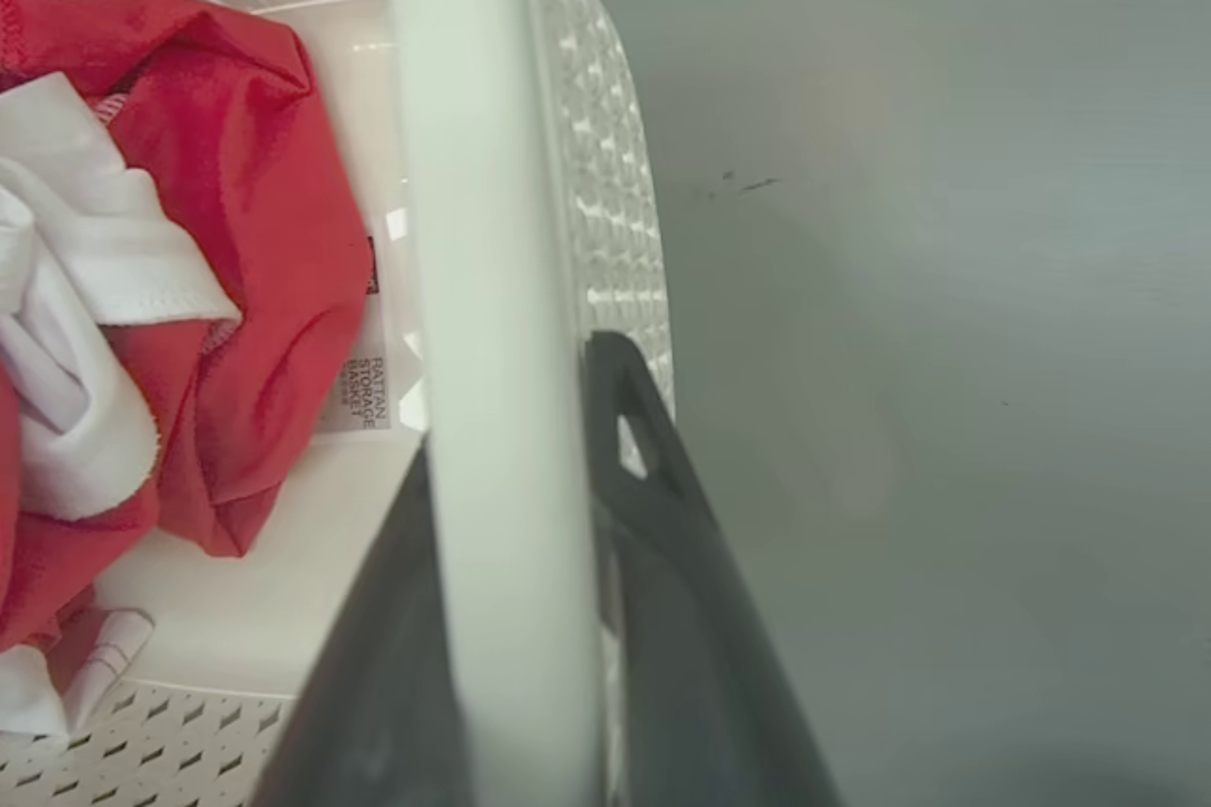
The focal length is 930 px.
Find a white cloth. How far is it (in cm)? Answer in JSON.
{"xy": [66, 261], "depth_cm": 20.1}
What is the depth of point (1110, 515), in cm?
32.0
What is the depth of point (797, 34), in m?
0.341
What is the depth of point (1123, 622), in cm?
32.0
